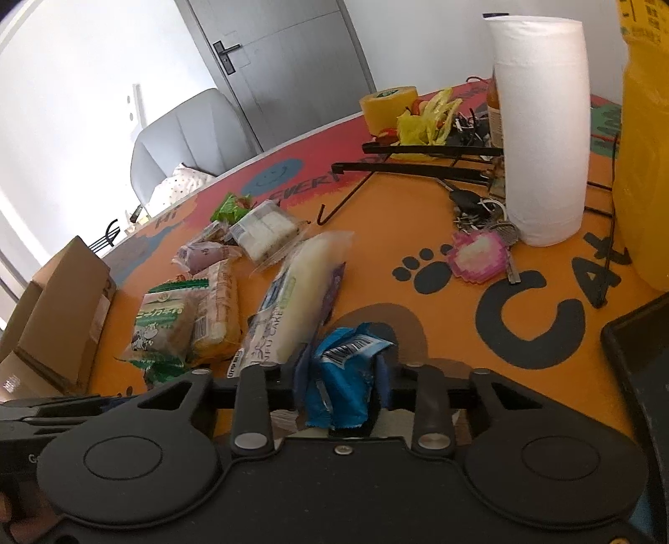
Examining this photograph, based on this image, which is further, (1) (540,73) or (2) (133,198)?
(2) (133,198)

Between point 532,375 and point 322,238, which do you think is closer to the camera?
point 532,375

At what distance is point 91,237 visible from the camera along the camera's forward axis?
1.82 metres

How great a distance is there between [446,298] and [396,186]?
0.14 metres

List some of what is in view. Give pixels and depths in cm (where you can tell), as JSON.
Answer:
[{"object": "paper towel roll", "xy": [540, 126], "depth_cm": 12.7}, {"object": "pink charm", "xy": [481, 251], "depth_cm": 18.7}, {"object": "cardboard box", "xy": [63, 318]}, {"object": "blue snack packet", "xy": [343, 377], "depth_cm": 11.7}]

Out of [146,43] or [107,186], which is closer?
[146,43]

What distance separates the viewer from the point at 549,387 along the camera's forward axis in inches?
4.81

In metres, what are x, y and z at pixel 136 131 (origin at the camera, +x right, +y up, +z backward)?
(-1.251, 0.875, -1.428)

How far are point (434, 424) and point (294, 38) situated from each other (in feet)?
6.45

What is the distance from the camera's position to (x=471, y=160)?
0.889 feet

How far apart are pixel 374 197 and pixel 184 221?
1.011ft

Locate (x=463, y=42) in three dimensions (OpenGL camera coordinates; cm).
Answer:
(33.5, 65.8, -65.1)

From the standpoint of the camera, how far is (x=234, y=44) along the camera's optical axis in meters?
1.34

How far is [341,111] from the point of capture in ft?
5.78

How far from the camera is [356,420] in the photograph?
0.12 meters

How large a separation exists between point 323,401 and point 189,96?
1980mm

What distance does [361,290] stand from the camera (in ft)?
0.69

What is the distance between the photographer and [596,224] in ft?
0.57
